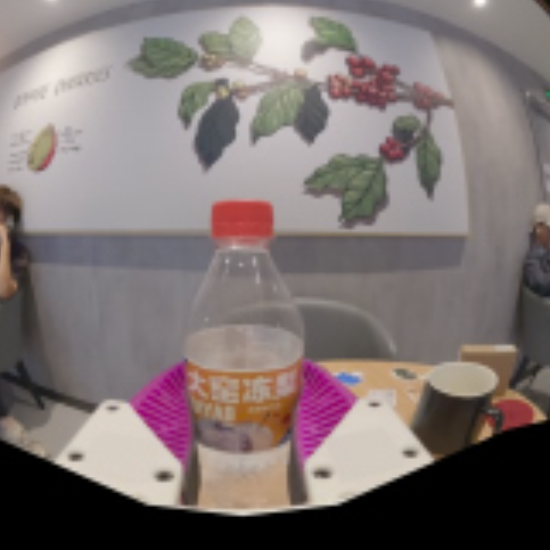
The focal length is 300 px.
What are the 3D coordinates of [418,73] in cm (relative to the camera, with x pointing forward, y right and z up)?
(116.1, 79.7, 101.6)

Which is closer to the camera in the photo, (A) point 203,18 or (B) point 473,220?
(A) point 203,18

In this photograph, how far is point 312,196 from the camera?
122.1 cm

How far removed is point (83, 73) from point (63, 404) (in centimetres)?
194.2

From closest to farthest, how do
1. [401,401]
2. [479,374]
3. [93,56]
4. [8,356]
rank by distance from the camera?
[479,374] < [401,401] < [8,356] < [93,56]

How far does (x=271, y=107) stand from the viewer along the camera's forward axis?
115.7 cm

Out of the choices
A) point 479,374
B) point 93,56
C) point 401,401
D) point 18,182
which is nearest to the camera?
point 479,374

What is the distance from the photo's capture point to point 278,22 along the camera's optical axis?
3.579 ft

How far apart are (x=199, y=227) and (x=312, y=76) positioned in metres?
0.87

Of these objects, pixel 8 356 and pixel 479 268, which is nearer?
pixel 8 356

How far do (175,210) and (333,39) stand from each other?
115.4 cm

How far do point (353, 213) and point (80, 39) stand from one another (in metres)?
1.82

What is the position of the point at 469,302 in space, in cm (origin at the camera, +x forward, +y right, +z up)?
(137.6, 107.4, -17.7)

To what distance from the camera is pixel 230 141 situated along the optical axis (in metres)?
1.17

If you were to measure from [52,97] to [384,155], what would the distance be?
1765 mm

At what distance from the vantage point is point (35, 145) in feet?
3.60

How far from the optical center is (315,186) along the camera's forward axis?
1215 millimetres

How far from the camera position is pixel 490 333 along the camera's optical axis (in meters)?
1.42

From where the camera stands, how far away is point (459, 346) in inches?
55.69

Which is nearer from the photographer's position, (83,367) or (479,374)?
(479,374)

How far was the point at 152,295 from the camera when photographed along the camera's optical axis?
1292 mm

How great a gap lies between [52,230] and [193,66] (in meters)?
1.07

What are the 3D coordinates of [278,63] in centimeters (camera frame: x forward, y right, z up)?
(112.6, 4.2, 96.5)
